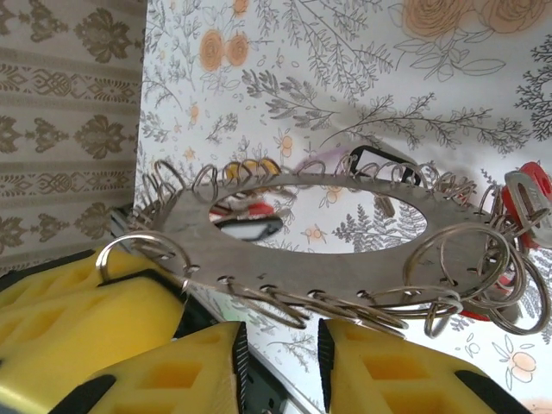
Work out how far point (427, 184) is from point (340, 75). Answer in centimeters.
Answer:
9.9 cm.
Work out how far the red-headed key at (535, 177) is from point (390, 340). Answer in centimeters.
Answer:
14.7 cm.
Work out how far point (426, 93) is from point (196, 329). Answer in centimeters.
Answer:
34.5 cm.
Work out how far point (16, 117) is from point (279, 123). Answer in centimeters.
Answer:
36.9 cm.
Between point (390, 340) and point (279, 123), which is further from where the shot was taken?
Answer:
Point (279, 123).
Is the distance from the camera to point (196, 329) greater than the distance to the red-headed key at (535, 177)?
Answer:
Yes.
Estimate the camera's range to point (16, 117). Answer in centimeters.
Answer:
42.7 cm.
If I'm looking through this camera, how far away is point (427, 184), in centimeters?
Answer:
20.8 cm.
